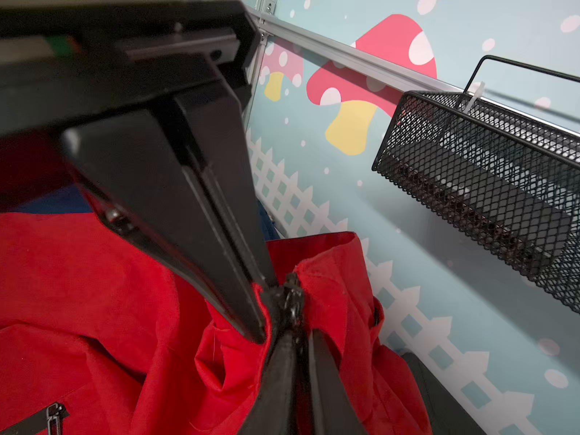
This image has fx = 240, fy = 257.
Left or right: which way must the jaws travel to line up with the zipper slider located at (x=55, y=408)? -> Left.
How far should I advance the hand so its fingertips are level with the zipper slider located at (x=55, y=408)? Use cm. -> 6.6 cm.
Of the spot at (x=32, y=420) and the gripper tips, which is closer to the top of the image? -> The gripper tips.
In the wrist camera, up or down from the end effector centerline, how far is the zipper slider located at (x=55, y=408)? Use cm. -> 17.7 cm down.
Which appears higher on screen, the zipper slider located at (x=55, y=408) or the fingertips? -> The fingertips.
